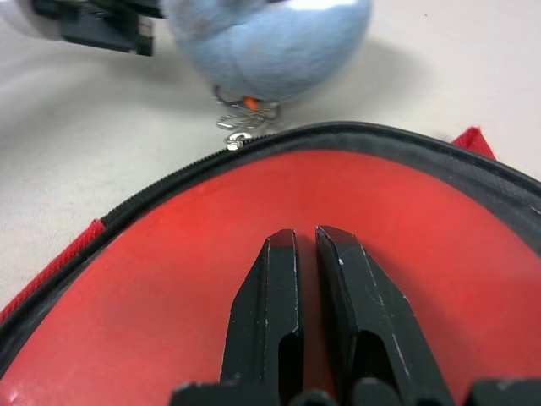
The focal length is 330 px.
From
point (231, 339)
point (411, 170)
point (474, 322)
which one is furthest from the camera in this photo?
point (411, 170)

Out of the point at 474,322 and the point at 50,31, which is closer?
the point at 474,322

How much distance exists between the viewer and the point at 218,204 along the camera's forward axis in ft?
0.402

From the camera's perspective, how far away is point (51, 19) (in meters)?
0.138

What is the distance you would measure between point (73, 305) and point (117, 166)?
7.5cm

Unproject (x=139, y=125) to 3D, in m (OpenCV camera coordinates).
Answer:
(-0.065, -0.040, 0.172)

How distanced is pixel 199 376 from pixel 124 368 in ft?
0.078

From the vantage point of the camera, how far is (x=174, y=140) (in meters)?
0.163

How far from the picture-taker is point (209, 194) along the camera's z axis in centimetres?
12.5

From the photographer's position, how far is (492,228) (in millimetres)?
108

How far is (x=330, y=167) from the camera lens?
129mm

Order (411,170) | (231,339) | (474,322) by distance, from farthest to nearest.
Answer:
(411,170), (474,322), (231,339)

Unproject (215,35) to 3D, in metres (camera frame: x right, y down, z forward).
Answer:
(-0.019, -0.063, 0.124)

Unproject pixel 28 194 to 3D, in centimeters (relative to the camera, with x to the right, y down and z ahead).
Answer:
(-11.2, -0.4, 15.6)

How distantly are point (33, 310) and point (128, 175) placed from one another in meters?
0.069

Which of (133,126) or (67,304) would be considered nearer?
(67,304)

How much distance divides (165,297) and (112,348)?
20 mm

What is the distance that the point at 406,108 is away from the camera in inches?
6.36

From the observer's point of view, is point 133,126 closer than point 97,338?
No

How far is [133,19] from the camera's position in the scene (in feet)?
0.468

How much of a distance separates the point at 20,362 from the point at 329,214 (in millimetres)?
105

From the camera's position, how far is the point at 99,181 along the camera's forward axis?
156 mm

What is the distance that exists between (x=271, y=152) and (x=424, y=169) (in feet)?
0.196
